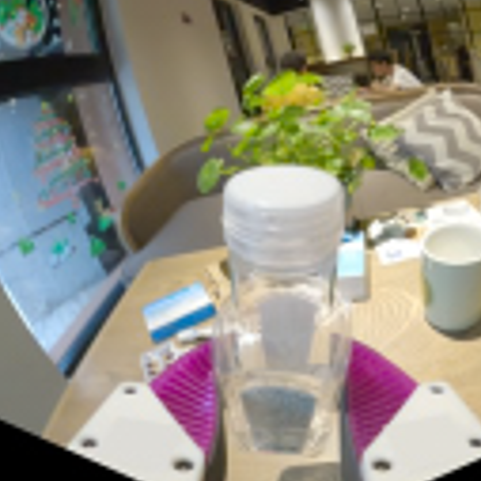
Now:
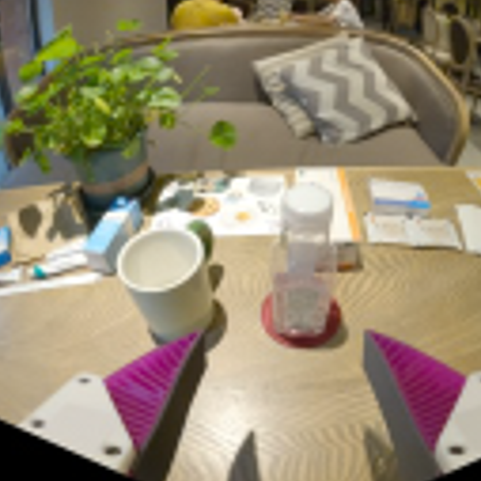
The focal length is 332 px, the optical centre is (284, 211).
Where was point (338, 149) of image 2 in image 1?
[463, 190]
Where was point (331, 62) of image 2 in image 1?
[432, 116]
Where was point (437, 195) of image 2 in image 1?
out of view
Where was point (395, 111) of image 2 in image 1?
out of view
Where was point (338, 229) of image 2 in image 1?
out of view
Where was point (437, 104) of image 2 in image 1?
out of view
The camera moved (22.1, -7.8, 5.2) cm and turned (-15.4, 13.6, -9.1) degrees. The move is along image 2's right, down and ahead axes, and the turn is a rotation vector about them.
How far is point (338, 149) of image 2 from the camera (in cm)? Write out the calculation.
In image 1: (463, 190)
Lens distortion: too large to triangulate
Depth by eye ≈ 109.8 cm
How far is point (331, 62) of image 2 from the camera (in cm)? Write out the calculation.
In image 1: (432, 116)
Lens distortion: too large to triangulate
Depth by eye ≈ 116.6 cm
